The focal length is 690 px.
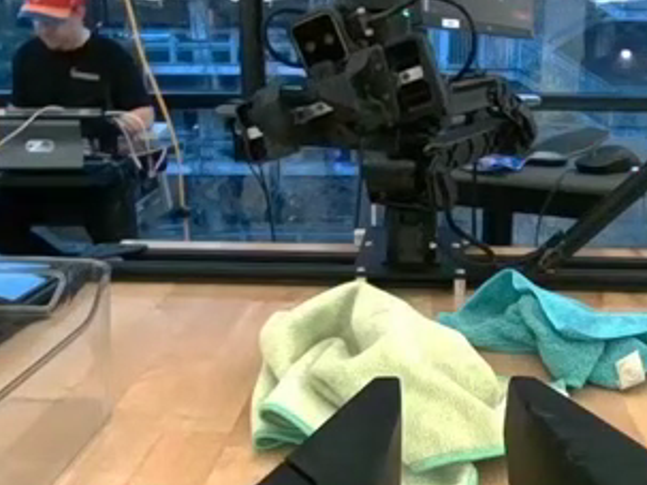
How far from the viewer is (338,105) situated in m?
0.569

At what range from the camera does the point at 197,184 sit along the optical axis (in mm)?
3194

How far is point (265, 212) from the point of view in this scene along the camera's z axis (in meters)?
3.090

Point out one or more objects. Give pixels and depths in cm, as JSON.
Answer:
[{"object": "table", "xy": [186, 377], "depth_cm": 57.4}]

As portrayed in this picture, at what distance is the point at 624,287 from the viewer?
0.749 metres

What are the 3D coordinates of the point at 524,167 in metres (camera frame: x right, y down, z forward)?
(0.338, -0.125, 1.143)

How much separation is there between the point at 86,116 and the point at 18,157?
23.2cm

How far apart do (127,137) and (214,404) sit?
1.963m

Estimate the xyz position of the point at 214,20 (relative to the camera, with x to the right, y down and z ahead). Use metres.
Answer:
(-0.478, -0.995, 3.260)

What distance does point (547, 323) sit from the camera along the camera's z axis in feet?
1.839

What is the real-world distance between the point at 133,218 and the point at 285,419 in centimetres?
207.7

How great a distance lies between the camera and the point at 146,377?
1.892 feet

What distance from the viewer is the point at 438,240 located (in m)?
0.820

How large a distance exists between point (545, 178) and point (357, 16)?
0.583 meters

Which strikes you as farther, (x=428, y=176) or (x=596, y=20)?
(x=596, y=20)

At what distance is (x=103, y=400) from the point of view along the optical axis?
0.513 m

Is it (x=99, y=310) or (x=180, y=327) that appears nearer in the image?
(x=99, y=310)

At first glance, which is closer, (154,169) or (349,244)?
(349,244)
